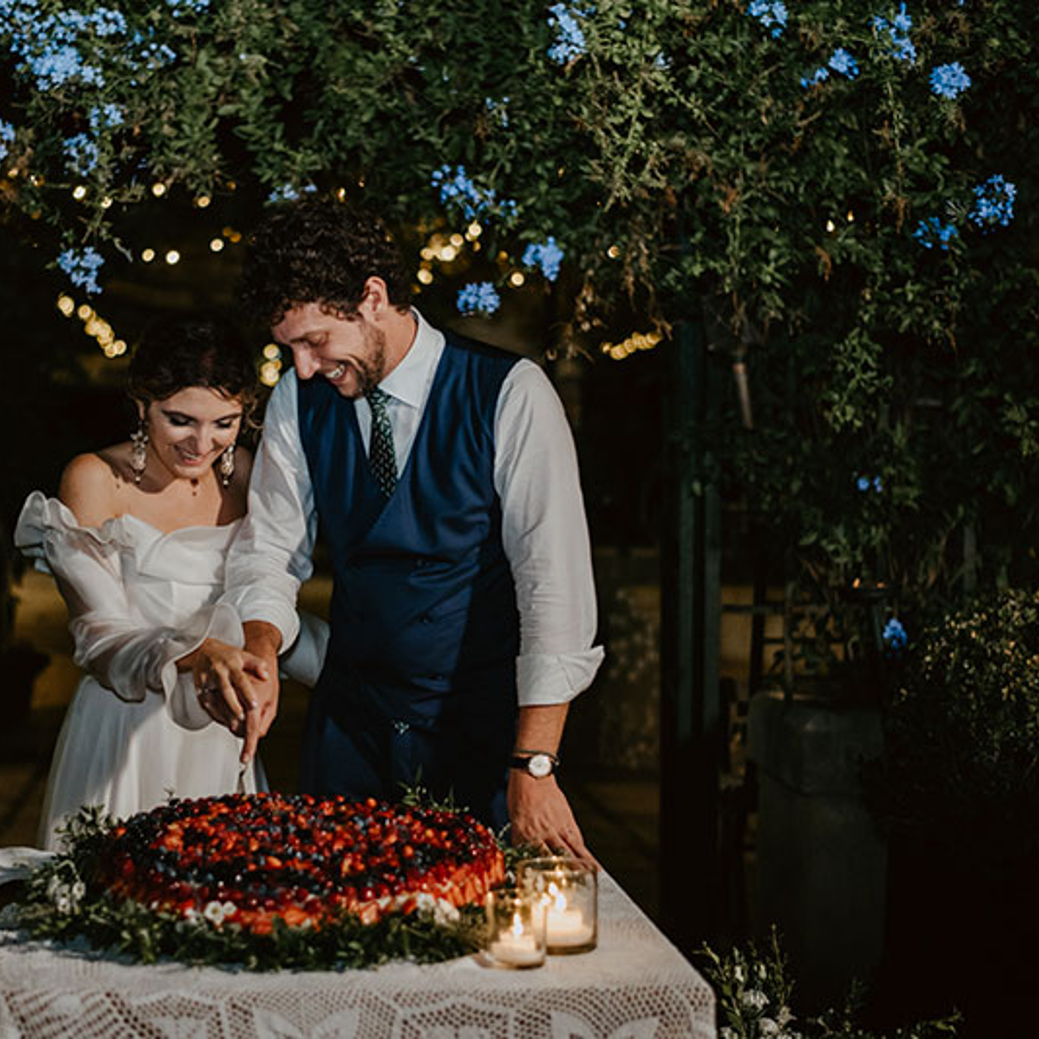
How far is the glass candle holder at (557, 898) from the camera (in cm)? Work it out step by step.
Edge pixels: (556, 855), (556, 954)
Physical span ≈ 14.5 cm
Apparent span = 954 − 855 = 99 px
Focal length ≈ 1670 px
Depth = focal length × physical span ÷ apparent span = 1670 × 14.5 ÷ 99 = 244.6 cm
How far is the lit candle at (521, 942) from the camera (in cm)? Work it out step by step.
Edge pixels: (488, 947), (545, 947)
Physical span ≈ 8.1 cm
Apparent span = 545 − 488 = 57 px
Depth = focal length × physical span ÷ apparent span = 1670 × 8.1 ÷ 57 = 237.3 cm
